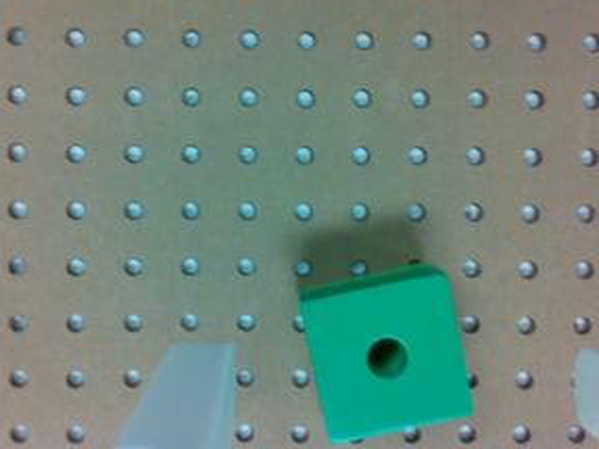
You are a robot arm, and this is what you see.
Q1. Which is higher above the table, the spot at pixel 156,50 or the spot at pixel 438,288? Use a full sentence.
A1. The one that's higher is the spot at pixel 438,288.

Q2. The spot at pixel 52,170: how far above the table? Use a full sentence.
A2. Measured up from the table, the spot at pixel 52,170 is at 0 millimetres.

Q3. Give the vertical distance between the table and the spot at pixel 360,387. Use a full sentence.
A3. Relative to the table, the height of the spot at pixel 360,387 is 31 millimetres.

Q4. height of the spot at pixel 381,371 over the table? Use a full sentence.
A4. Relative to the table, the height of the spot at pixel 381,371 is 24 millimetres.

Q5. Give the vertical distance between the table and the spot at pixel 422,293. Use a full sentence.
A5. Relative to the table, the height of the spot at pixel 422,293 is 32 millimetres.

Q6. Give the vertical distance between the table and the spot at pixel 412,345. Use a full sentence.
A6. Relative to the table, the height of the spot at pixel 412,345 is 32 millimetres.

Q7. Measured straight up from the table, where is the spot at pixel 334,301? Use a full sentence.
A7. The spot at pixel 334,301 is 31 millimetres above the table.

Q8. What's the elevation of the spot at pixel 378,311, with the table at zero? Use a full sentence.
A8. The spot at pixel 378,311 is 31 millimetres above the table.

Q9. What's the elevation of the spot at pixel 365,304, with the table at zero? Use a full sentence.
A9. Relative to the table, the height of the spot at pixel 365,304 is 31 millimetres.

